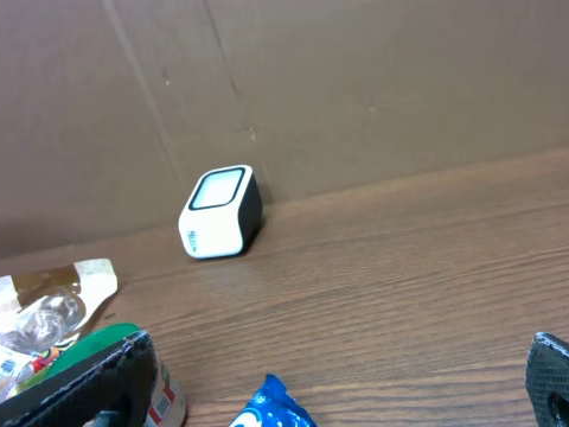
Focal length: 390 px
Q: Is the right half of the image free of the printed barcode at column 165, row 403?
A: yes
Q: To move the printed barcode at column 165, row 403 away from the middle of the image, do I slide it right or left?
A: left
